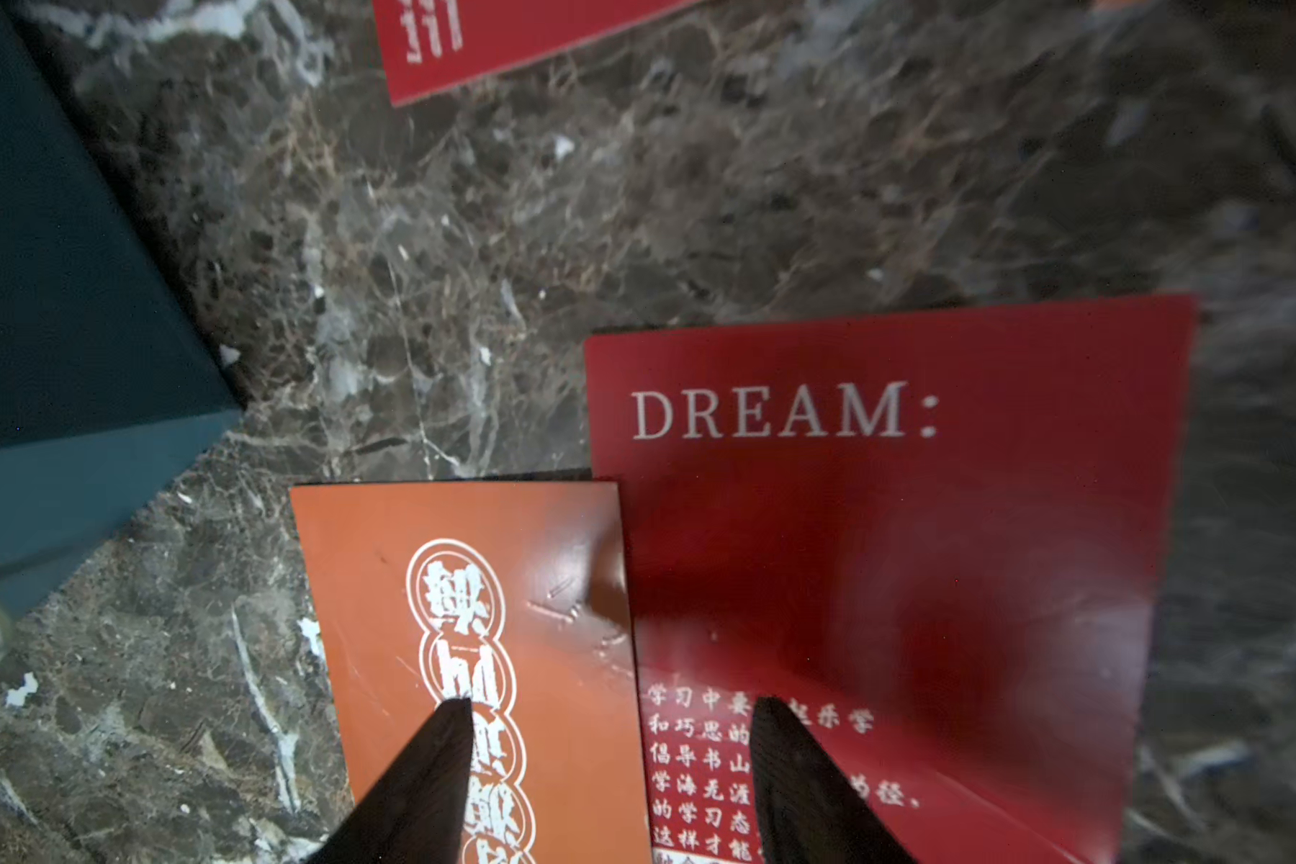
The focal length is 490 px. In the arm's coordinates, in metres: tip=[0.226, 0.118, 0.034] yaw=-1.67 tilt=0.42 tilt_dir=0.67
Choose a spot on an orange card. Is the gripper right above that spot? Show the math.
Orange card: pixel (463, 577)
Going straight down, the gripper lands at: (636, 655)
Gap right in the image ≈ -0.046 m
Gap up in the image ≈ 0.012 m
Image right, in the arm's axes = (cos(yaw), sin(yaw)) = (cos(-1.67), sin(-1.67)) = (-0.099, -0.995)
Image up, in the arm's axes = (-sin(yaw), cos(yaw)) = (0.995, -0.099)
Move = gap right × image right + gap up × image up = -0.046 × (-0.099, -0.995) + 0.012 × (0.995, -0.099) = (0.016, 0.045) m
Target = tip + move = (0.226, 0.118) + (0.016, 0.045) = (0.242, 0.163) m
Distance to move = √(0.016² + 0.045²) = 0.048 m
Lined up (within 0.02 m)? 0.048 ≥ 0.02, so no
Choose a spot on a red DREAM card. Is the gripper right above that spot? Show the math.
Red DREAM card: pixel (895, 487)
Going straight down, the gripper lands at: (636, 655)
Gap right in the image ≈ 0.051 m
Gap up in the image ≈ 0.042 m
Image right, in the arm's axes = (cos(yaw), sin(yaw)) = (cos(-1.67), sin(-1.67)) = (-0.099, -0.995)
Image up, in the arm's axes = (-sin(yaw), cos(yaw)) = (0.995, -0.099)
Move = gap right × image right + gap up × image up = 0.051 × (-0.099, -0.995) + 0.042 × (0.995, -0.099) = (0.037, -0.055) m
Target = tip + move = (0.226, 0.118) + (0.037, -0.055) = (0.263, 0.063) m
Distance to move = √(0.037² + (-0.055)²) = 0.066 m
Lined up (within 0.02 m)? 0.066 ≥ 0.02, so no
